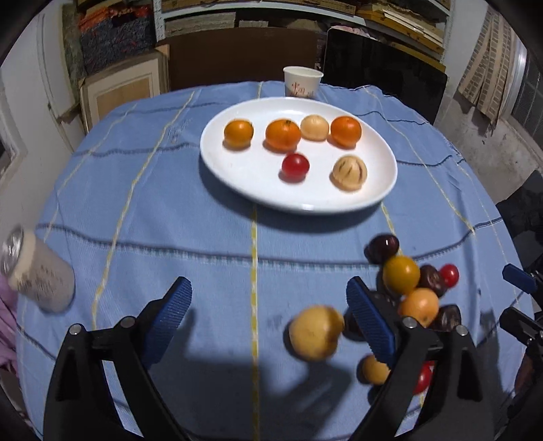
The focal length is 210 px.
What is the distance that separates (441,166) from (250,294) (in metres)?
0.42

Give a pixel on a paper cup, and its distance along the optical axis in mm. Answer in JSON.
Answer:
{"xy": [302, 81], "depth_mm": 296}

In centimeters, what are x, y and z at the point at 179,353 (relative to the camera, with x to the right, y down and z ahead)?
(-7.2, 10.4, 13.2)

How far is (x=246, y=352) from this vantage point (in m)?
0.14

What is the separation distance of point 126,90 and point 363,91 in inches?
47.52

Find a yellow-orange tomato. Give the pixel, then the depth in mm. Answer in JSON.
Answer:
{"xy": [238, 133], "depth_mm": 243}

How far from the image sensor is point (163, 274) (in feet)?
0.56

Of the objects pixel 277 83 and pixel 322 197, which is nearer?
pixel 322 197

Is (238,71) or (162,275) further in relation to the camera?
(238,71)

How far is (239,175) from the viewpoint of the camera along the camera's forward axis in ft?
0.77

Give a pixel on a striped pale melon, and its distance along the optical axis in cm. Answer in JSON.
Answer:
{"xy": [349, 172], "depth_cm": 21.0}

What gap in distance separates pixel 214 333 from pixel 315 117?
0.961 feet

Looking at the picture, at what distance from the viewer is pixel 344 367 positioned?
5.23 inches

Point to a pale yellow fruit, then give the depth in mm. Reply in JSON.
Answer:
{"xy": [316, 332], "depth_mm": 120}

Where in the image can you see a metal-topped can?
(37,275)

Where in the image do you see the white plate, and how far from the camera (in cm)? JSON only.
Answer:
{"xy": [244, 173], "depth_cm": 23.7}

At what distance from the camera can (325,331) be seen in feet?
0.39

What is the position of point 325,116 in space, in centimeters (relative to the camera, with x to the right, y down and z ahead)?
(9.8, -18.3, 31.4)

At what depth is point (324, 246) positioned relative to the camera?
196 mm

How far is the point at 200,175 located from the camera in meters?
0.24

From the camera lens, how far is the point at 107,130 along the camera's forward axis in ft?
1.04

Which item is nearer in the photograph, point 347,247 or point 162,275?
point 162,275

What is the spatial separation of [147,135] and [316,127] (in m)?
0.29
